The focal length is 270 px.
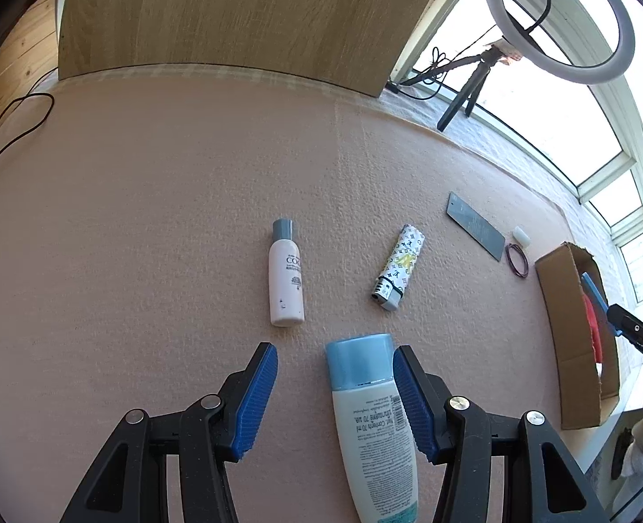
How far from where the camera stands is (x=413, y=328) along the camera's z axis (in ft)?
0.64

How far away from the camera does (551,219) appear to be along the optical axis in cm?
41.7

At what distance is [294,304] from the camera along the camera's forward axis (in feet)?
0.51

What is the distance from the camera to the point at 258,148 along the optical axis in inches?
9.04

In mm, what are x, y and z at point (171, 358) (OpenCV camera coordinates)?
(-90, 56, 137)

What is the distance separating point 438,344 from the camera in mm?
197

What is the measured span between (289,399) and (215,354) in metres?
0.05

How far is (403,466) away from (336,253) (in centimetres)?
15.5

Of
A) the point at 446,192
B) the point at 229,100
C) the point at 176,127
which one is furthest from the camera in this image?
the point at 446,192

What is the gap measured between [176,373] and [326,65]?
392mm

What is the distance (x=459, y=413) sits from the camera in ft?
0.21

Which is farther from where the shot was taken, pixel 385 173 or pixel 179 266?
pixel 385 173

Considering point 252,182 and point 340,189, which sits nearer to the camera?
point 252,182

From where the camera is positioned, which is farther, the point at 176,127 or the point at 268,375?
the point at 176,127

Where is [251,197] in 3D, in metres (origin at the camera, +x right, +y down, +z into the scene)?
(-0.055, -0.050, 0.204)

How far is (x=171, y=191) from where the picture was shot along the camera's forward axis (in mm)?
185

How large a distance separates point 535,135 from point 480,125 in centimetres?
26.3

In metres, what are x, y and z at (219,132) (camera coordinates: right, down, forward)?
(-0.098, -0.124, 0.226)

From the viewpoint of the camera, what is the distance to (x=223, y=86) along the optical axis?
0.26 m

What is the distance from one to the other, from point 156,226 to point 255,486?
18.3 cm

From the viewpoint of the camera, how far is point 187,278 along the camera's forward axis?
16.1cm

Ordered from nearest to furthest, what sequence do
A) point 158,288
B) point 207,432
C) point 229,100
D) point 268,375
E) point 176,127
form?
point 207,432 < point 268,375 < point 158,288 < point 176,127 < point 229,100

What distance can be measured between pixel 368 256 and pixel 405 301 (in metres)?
0.05
